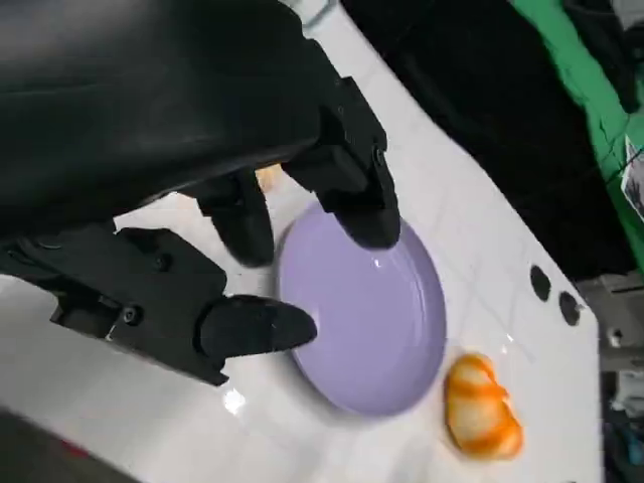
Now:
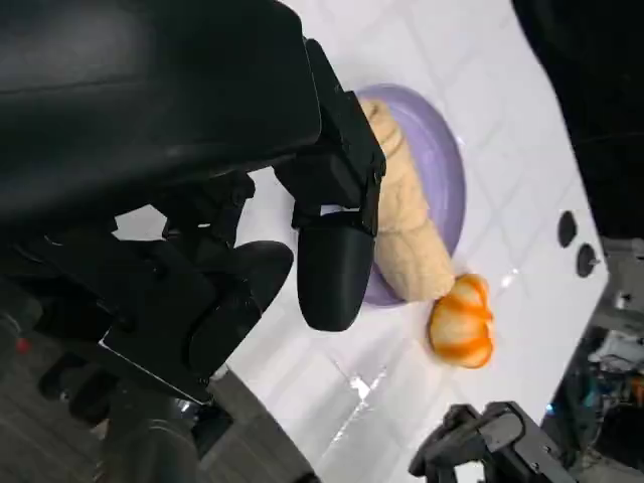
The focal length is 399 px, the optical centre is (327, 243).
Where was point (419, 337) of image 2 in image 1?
[441, 438]
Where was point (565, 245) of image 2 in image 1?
[544, 298]
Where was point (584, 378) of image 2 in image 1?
[619, 434]
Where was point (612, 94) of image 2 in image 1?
[527, 157]
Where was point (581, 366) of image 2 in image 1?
[610, 421]
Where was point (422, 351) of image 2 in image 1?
[449, 455]
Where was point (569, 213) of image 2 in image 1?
[536, 268]
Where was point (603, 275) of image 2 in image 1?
[591, 319]
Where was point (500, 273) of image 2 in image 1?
[497, 342]
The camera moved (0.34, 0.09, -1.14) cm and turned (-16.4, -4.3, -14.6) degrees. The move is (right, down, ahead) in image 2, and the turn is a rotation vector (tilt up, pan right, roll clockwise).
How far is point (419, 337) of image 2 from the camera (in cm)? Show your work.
Same point in image 1: (441, 438)
Lens distortion: small
Corrected for the turn = (441, 438) rotated by (16.4, 4.3, 14.6) degrees = (426, 338)
Disparity in x = 426 - 419 = 7 px, too small to triangulate
Depth ~ 42.5 cm
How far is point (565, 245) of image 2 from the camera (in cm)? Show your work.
Same point in image 1: (544, 298)
Lens distortion: small
Corrected for the turn = (544, 298) rotated by (16.4, 4.3, 14.6) degrees = (573, 243)
Disparity in x = 573 - 565 = 8 px, too small to triangulate
Depth ~ 60.2 cm
